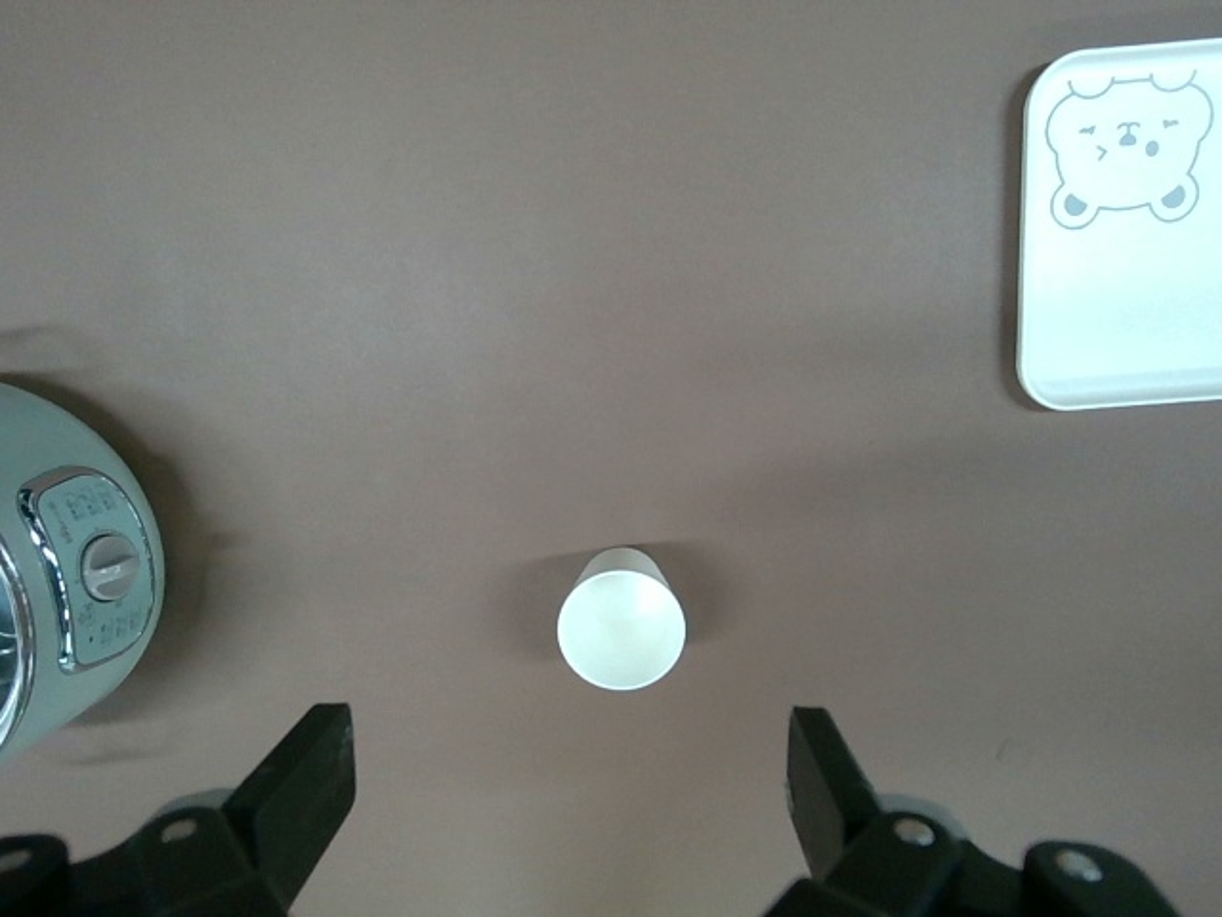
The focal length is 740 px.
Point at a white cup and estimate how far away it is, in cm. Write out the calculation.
Pixel: (621, 629)
Edges: (590, 680), (658, 570)
Span in the image = √((658 - 590)² + (680 - 570)²) = 129 px
Actual span ≈ 7.8 cm
Depth = focal length × actual span / span in the image = 740 × 7.8 / 129 = 44.7 cm
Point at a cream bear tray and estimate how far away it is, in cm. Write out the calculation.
Pixel: (1121, 148)
Edges: (1119, 48), (1119, 404)
Span in the image = 404 - 48 = 356 px
Actual span ≈ 22.0 cm
Depth = focal length × actual span / span in the image = 740 × 22.0 / 356 = 45.7 cm
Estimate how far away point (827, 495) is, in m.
0.512
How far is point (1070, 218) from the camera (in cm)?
47.3
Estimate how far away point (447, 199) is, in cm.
47.8
